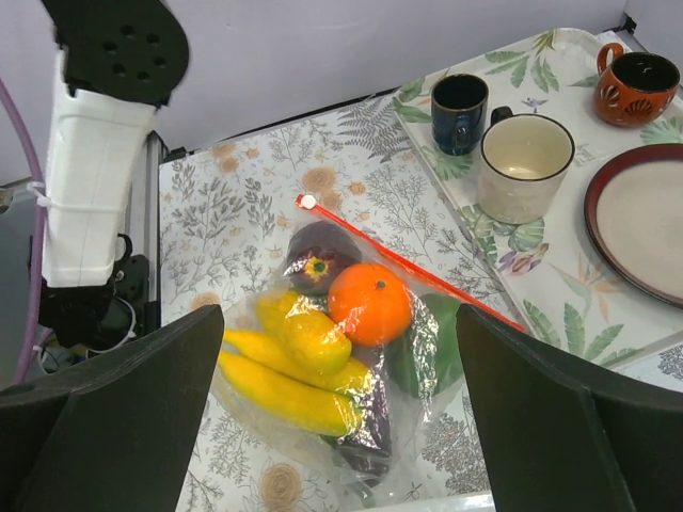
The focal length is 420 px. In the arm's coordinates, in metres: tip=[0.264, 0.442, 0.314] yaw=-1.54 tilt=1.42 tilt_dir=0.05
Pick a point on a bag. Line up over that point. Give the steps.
Bag: at (343, 372)
Spot straight below the gripper: (382, 425)
Offset right in the image: about -0.028 m
Offset up in the image: about 0.037 m
Image right, in the arm's axes = (cos(yaw), sin(yaw)) = (cos(-1.54), sin(-1.54)) = (0.031, -1.000)
Image up, in the arm's axes = (-sin(yaw), cos(yaw)) = (1.000, 0.031)
Move = offset right * image right + offset up * image up = -0.028 * (0.031, -1.000) + 0.037 * (1.000, 0.031) = (0.036, 0.029) m
Goal = tip + move = (0.264, 0.442) + (0.036, 0.029) = (0.300, 0.471) m
Distance to move = sqrt(0.036^2 + 0.029^2) = 0.046 m
Lined up to begin with (within 0.02 m)? 0.046 >= 0.02, so no
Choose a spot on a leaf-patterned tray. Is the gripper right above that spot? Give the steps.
Leaf-patterned tray: at (574, 304)
Spot straight below the gripper: (382, 425)
Offset right in the image: about 0.197 m
Offset up in the image: about 0.122 m
Image right, in the arm's axes = (cos(yaw), sin(yaw)) = (cos(-1.54), sin(-1.54)) = (0.031, -1.000)
Image up, in the arm's axes = (-sin(yaw), cos(yaw)) = (1.000, 0.031)
Move = offset right * image right + offset up * image up = 0.197 * (0.031, -1.000) + 0.122 * (1.000, 0.031) = (0.128, -0.193) m
Goal = tip + move = (0.264, 0.442) + (0.128, -0.193) = (0.392, 0.249) m
Distance to move = sqrt(0.128^2 + (-0.193)^2) = 0.232 m
Lined up (within 0.02 m)? 0.232 >= 0.02, so no
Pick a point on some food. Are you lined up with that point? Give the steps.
Food: at (368, 298)
Spot straight below the gripper: (382, 425)
Offset right in the image: about -0.004 m
Offset up in the image: about 0.093 m
Image right, in the arm's axes = (cos(yaw), sin(yaw)) = (cos(-1.54), sin(-1.54)) = (0.031, -1.000)
Image up, in the arm's axes = (-sin(yaw), cos(yaw)) = (1.000, 0.031)
Move = offset right * image right + offset up * image up = -0.004 * (0.031, -1.000) + 0.093 * (1.000, 0.031) = (0.093, 0.007) m
Goal = tip + move = (0.264, 0.442) + (0.093, 0.007) = (0.357, 0.449) m
Distance to move = sqrt(0.093^2 + 0.007^2) = 0.093 m
Lined up (within 0.02 m)? 0.093 >= 0.02, so no
